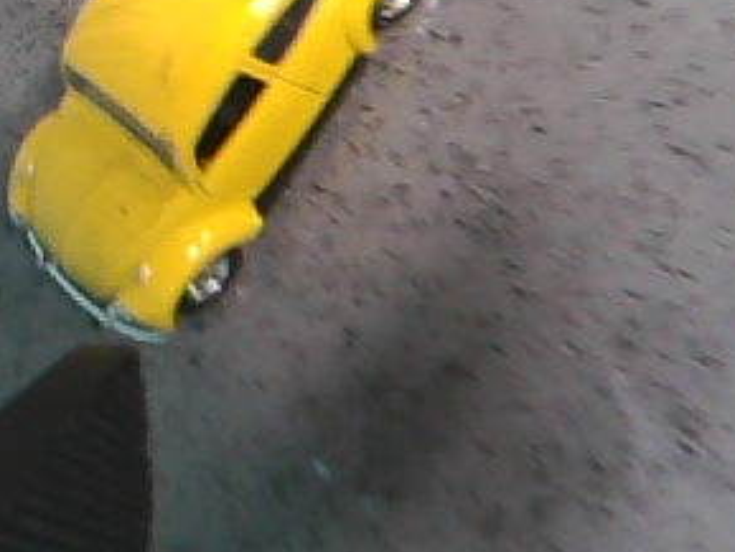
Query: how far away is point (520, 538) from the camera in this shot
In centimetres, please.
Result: Close to 24.6 centimetres.
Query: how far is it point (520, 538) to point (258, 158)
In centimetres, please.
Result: It comes to 8.8 centimetres.
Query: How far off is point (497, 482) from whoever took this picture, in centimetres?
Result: It's 24.8 centimetres away.
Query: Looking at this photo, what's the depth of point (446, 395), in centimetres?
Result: I'd estimate 25.2 centimetres.
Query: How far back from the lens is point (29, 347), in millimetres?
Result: Roughly 291 millimetres.
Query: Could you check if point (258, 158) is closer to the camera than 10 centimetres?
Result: no
